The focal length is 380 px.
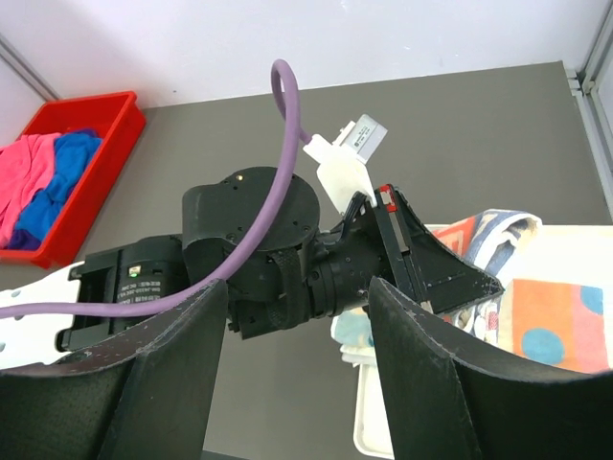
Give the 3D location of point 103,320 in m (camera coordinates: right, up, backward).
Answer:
(-0.121, -0.052, -0.222)

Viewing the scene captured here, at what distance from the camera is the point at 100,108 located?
0.916 meters

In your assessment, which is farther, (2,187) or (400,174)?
(2,187)

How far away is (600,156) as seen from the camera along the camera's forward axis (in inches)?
23.30

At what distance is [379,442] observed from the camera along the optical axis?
0.416 meters

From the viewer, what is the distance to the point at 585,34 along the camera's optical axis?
2.103 feet

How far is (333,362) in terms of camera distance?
1.648 feet

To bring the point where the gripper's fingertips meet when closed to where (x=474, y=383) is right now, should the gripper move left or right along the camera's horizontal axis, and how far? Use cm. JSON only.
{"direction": "right", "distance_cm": 3.0}

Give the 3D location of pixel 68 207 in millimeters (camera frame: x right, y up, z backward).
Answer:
(-449, 49, -702)

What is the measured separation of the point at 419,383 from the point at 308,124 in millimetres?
724

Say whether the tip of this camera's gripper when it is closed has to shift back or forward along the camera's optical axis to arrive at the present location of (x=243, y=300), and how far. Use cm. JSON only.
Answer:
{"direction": "forward", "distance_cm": 8.6}

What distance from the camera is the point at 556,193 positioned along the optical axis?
54.7cm

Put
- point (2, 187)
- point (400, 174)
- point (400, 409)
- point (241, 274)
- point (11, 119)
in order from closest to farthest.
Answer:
point (400, 409) → point (241, 274) → point (400, 174) → point (2, 187) → point (11, 119)

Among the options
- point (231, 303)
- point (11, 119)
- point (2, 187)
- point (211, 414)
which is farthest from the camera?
point (11, 119)

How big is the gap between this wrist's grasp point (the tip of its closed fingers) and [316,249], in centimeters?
10.8

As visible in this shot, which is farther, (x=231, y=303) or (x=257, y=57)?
(x=257, y=57)

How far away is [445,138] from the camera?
654 millimetres

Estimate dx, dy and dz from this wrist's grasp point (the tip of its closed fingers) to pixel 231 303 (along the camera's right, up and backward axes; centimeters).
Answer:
(-4.4, -2.4, -8.9)

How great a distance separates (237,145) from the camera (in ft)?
2.577

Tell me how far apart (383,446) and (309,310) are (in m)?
0.254

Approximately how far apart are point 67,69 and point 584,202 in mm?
1093

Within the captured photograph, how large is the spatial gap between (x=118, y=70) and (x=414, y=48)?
0.665 m

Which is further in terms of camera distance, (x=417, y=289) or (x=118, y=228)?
(x=118, y=228)

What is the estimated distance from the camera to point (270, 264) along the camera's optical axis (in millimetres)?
194

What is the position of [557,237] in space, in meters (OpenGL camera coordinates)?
(0.329, -0.005, -0.485)

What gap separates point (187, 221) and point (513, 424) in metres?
0.169

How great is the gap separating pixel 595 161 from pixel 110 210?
0.881 metres
